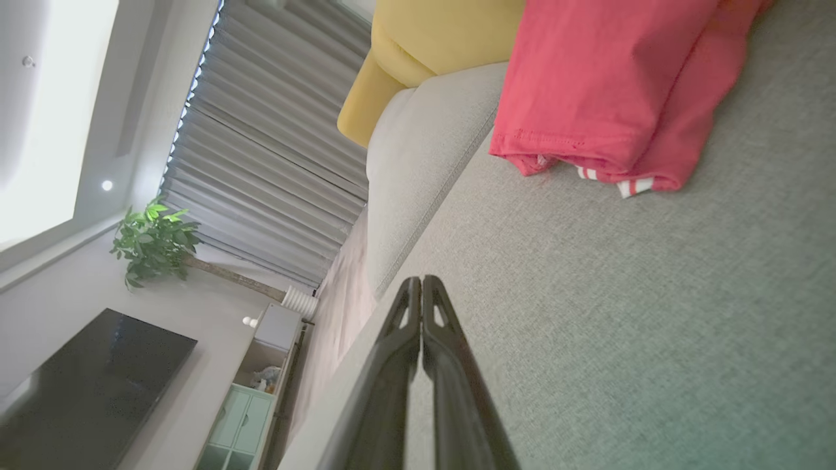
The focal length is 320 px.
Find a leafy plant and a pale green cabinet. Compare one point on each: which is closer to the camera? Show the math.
Leafy plant: pixel (153, 238), depth ~ 277.9 cm
Pale green cabinet: pixel (255, 399), depth ~ 220.6 cm
Depths: 220.6 < 277.9
Closer: pale green cabinet
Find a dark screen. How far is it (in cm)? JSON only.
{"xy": [84, 385], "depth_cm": 190.2}
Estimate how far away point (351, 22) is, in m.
2.943
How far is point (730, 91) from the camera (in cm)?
14.0
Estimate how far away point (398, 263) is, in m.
0.637
